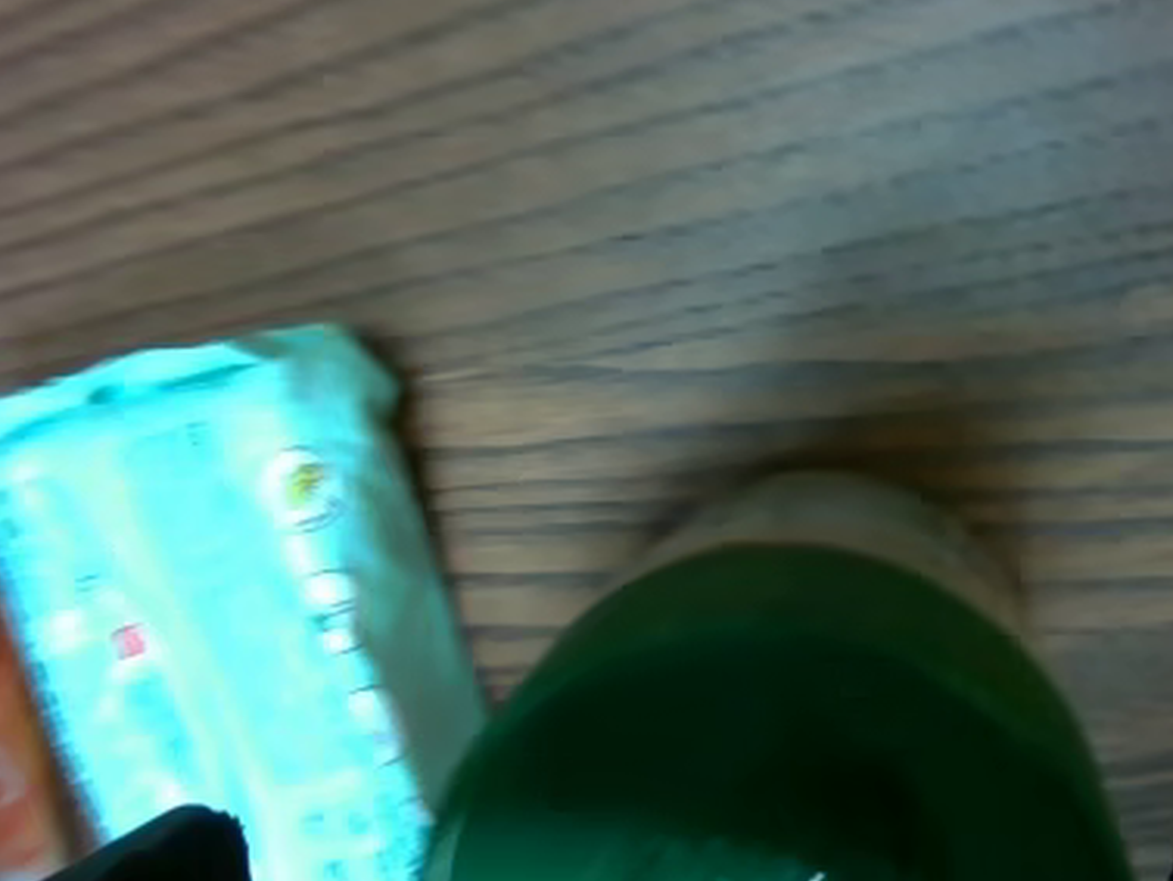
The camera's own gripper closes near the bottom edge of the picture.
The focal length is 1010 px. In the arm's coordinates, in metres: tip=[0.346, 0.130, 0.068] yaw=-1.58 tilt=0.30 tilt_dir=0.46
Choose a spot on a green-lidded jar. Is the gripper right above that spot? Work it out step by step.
Green-lidded jar: at (779, 860)
Where the gripper would land: (711, 864)
Gap right in the image ≈ 0.007 m
Gap up in the image ≈ 0.005 m
Image right, in the arm's axes = (cos(yaw), sin(yaw)) = (cos(-1.58), sin(-1.58)) = (-0.009, -1.000)
Image up, in the arm's axes = (-sin(yaw), cos(yaw)) = (1.000, -0.009)
Move = gap right × image right + gap up × image up = 0.007 × (-0.009, -1.000) + 0.005 × (1.000, -0.009) = (0.005, -0.007) m
New position = tip + move = (0.346, 0.130) + (0.005, -0.007) = (0.351, 0.123) m
Distance to move = √(0.005² + (-0.007)²) = 0.009 m
Lined up (within 0.02 m)? 0.009 < 0.02, so yes
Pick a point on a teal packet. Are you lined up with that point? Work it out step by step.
Teal packet: at (178, 487)
Where the gripper would land: (711, 864)
Gap right in the image ≈ -0.089 m
Gap up in the image ≈ 0.026 m
Image right, in the arm's axes = (cos(yaw), sin(yaw)) = (cos(-1.58), sin(-1.58)) = (-0.009, -1.000)
Image up, in the arm's axes = (-sin(yaw), cos(yaw)) = (1.000, -0.009)
Move = gap right × image right + gap up × image up = -0.089 × (-0.009, -1.000) + 0.026 × (1.000, -0.009) = (0.027, 0.089) m
New position = tip + move = (0.346, 0.130) + (0.027, 0.089) = (0.373, 0.219) m
Distance to move = √(0.027² + 0.089²) = 0.093 m
Lined up (within 0.02 m)? 0.093 ≥ 0.02, so no
